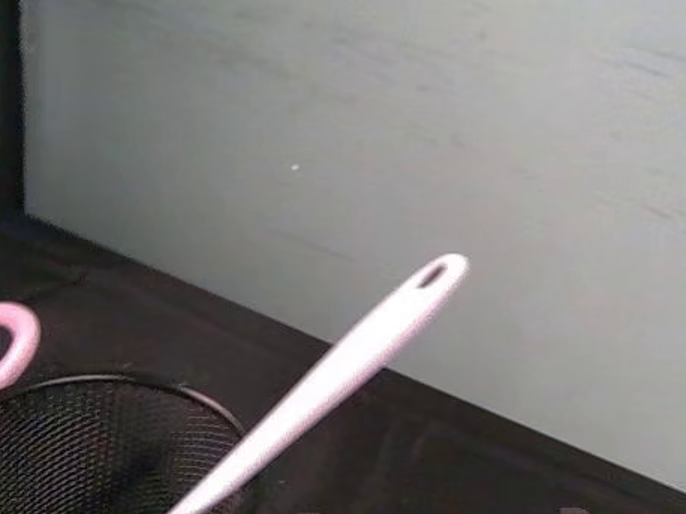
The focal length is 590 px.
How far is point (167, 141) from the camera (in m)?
0.795
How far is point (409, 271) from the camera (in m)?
0.761
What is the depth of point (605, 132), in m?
0.641
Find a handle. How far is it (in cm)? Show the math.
Location: (408, 310)
Edge pixels: (287, 394), (315, 424)
Apparent span = √((315 − 287)² + (424 − 394)²) = 41 px
True span ≈ 1.3 cm
Depth = focal length × true span ÷ apparent span = 590 × 1.3 ÷ 41 = 18.7 cm
